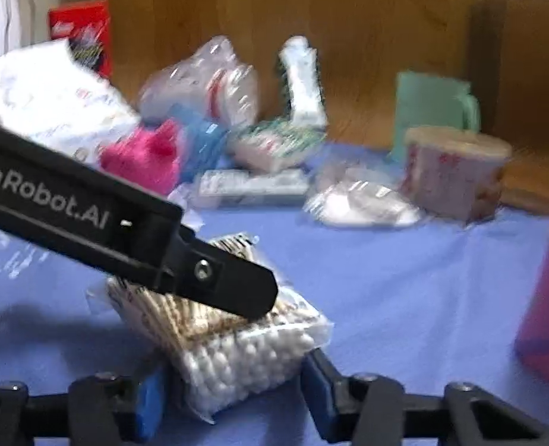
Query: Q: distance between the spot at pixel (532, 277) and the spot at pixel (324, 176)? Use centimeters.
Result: 17.7cm
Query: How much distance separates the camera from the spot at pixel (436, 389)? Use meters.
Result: 0.158m
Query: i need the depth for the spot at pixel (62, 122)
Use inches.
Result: 15.0in
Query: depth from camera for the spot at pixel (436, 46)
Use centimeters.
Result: 49.1cm
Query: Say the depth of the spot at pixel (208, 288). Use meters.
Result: 0.112m
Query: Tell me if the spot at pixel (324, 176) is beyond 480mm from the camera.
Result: no
